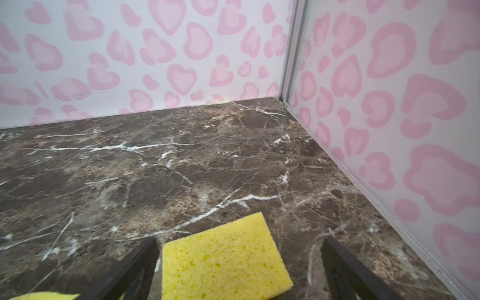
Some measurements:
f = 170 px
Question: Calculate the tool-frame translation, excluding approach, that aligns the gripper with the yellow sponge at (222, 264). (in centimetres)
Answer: Shift 1.8 cm left and 9.6 cm down.

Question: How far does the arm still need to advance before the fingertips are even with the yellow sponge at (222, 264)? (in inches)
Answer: The yellow sponge at (222, 264) is 1.9 in ahead.

